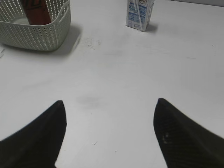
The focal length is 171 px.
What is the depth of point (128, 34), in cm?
49.5
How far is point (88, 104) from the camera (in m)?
0.353
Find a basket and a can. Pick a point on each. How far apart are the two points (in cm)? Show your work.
Basket: at (39, 33), depth ≈ 37.5 cm
Can: at (35, 12), depth ≈ 37.8 cm
Offset in the image plane ≈ 4.6 cm
Depth offset = 37.8 - 37.5 = 0.3 cm
Total distance = sqrt(offset in the image plane^2 + depth offset^2) = sqrt(4.6^2 + 0.3^2) = 4.6 cm
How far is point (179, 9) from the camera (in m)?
0.572
